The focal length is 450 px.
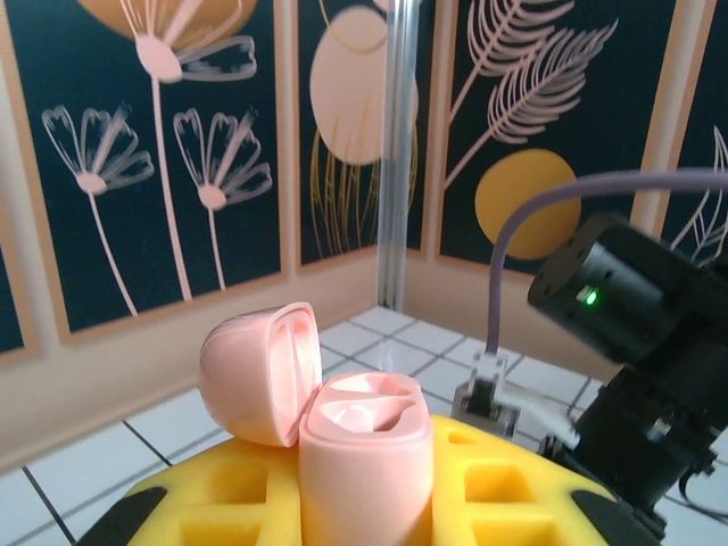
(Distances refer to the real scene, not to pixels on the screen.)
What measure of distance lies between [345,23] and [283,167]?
258 millimetres

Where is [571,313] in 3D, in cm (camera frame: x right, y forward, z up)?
(11.3, 24.1, -2.0)

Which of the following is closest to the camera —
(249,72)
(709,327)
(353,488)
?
(353,488)

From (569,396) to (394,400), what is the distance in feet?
2.034

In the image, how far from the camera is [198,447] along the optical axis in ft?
1.621

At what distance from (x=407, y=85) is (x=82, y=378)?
2.249ft

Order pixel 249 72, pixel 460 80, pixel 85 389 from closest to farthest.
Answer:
pixel 85 389
pixel 249 72
pixel 460 80

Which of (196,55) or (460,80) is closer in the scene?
(196,55)

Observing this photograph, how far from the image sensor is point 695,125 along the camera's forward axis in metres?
0.577

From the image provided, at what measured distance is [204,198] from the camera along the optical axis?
0.593m

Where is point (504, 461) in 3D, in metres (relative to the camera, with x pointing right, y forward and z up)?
(0.023, 0.071, -0.030)

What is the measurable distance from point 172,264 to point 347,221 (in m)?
0.340

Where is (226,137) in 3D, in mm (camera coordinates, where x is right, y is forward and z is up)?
(-180, 598, 185)

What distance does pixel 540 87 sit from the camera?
68.5 cm

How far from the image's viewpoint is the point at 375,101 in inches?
31.90

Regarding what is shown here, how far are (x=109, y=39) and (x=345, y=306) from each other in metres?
0.560

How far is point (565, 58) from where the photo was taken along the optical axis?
653 mm

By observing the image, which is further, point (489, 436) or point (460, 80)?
point (460, 80)

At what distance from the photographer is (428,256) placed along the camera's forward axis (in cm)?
88.6

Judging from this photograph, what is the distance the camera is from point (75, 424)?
526 mm

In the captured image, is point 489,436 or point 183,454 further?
point 183,454

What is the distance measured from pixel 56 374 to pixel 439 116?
2.273 ft

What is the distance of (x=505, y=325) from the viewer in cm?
80.7
